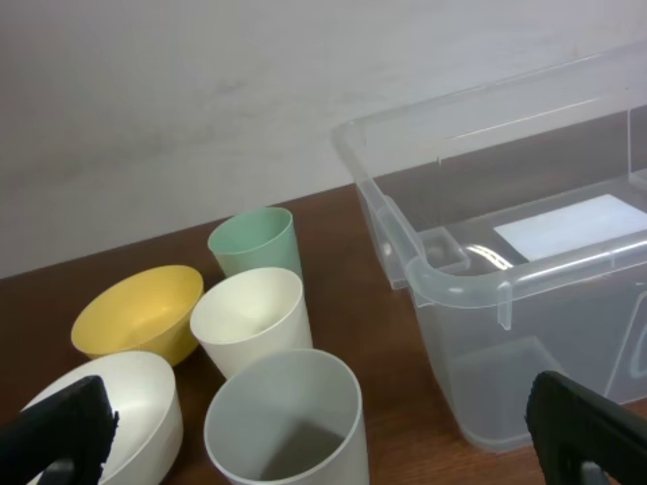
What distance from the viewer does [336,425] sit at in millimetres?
243

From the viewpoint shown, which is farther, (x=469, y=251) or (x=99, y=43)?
(x=99, y=43)

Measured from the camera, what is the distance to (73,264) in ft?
2.021

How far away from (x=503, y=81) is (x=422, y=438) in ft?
1.022

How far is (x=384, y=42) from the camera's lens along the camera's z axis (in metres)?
0.543

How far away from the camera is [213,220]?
0.626 metres

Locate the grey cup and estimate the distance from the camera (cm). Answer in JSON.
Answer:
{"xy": [283, 418], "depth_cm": 24.9}

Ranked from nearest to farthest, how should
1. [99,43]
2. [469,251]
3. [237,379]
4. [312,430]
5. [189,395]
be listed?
[237,379], [312,430], [189,395], [469,251], [99,43]

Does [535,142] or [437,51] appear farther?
[437,51]

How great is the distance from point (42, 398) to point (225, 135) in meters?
0.372

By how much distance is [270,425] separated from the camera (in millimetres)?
244

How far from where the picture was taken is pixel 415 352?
0.329 metres

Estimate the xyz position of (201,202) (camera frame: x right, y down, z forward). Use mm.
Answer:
(-170, -56, 613)

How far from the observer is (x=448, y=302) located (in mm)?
170

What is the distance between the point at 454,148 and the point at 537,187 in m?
0.105

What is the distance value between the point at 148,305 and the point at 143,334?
3.1 cm

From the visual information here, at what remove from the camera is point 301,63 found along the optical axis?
21.45 inches

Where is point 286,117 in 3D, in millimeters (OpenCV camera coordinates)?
(-48, -163, 573)
